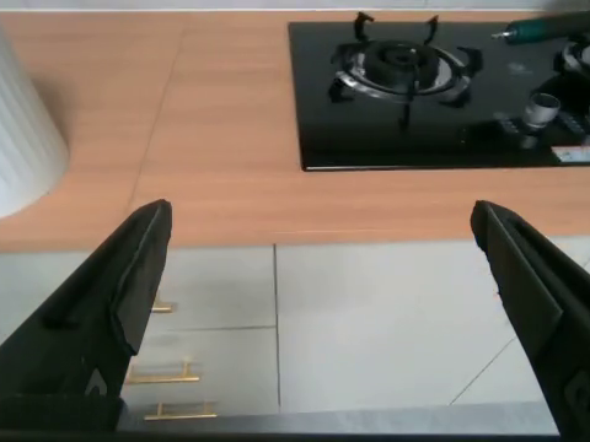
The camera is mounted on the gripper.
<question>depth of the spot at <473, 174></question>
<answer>19.6 inches</answer>
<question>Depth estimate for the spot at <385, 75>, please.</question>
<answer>24.6 inches</answer>
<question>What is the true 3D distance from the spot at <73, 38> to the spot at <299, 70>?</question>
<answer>16.0 inches</answer>
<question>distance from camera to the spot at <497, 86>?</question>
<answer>24.6 inches</answer>
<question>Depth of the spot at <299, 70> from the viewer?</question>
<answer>25.1 inches</answer>
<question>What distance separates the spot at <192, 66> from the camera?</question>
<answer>25.2 inches</answer>
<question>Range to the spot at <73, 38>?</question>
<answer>27.2 inches</answer>
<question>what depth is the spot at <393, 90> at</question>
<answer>24.0 inches</answer>
